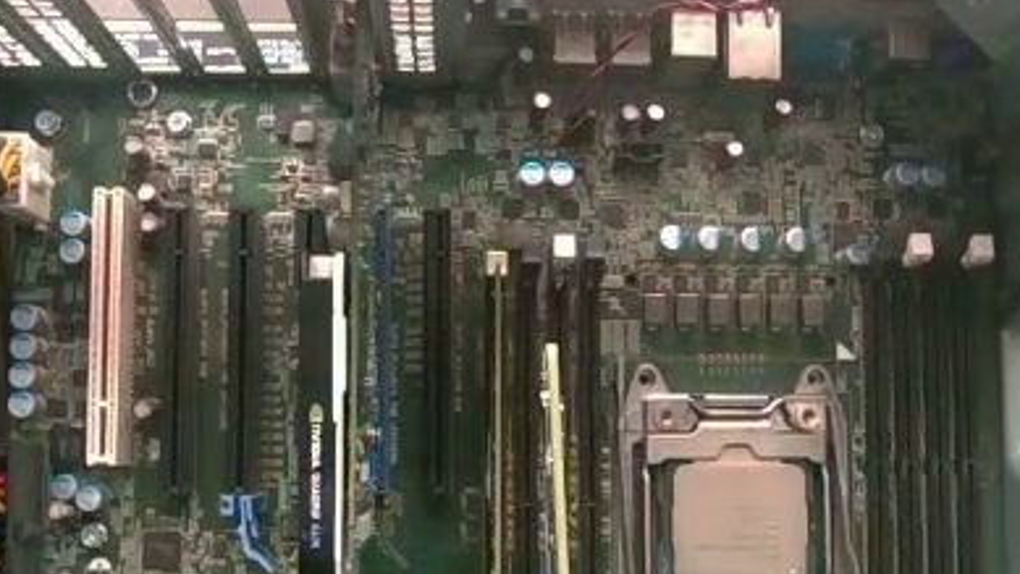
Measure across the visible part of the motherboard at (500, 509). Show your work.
Physical span ≈ 30.6 cm
Edges: (42, 525), (993, 492)
Span in the image = √((993 − 42)² + (525 − 492)²) = 952 px
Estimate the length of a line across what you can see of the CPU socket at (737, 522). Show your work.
Physical span ≈ 7.5 cm
Edges: (619, 526), (847, 519)
Span in the image = √((847 − 619)² + (526 − 519)²) = 228 px
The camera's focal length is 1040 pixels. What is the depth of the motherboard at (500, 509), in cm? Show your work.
Distance = focal length × physical span / span in the image = 1040 × 30.6 / 952 = 33.4 cm
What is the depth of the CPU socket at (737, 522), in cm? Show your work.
Distance = focal length × physical span / span in the image = 1040 × 7.5 / 228 = 34.2 cm
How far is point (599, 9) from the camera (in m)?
0.325
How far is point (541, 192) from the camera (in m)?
0.341
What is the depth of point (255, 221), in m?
0.327
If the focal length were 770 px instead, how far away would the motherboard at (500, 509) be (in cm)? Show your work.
Distance = focal length × physical span / span in the image = 770 × 30.6 / 952 = 24.8 cm
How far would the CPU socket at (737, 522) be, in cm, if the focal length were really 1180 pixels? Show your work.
Distance = focal length × physical span / span in the image = 1180 × 7.5 / 228 = 38.8 cm
